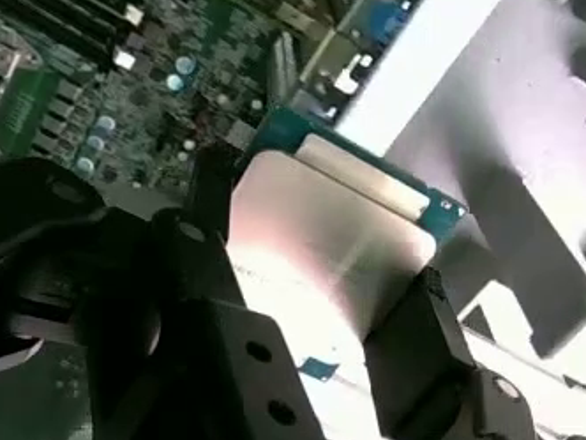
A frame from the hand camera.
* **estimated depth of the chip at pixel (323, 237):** 6.0 inches
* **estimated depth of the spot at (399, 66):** 7.8 inches
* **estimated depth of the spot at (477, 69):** 14.4 inches
